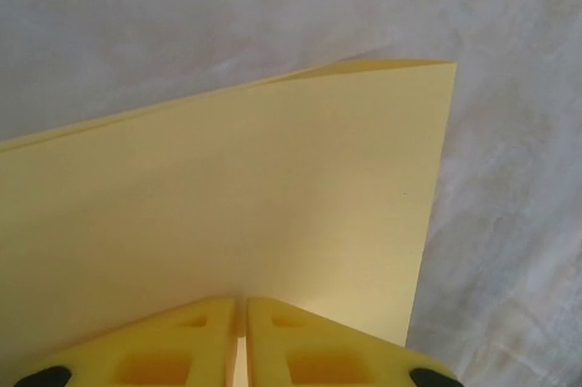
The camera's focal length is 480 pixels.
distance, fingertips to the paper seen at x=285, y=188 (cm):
2.9
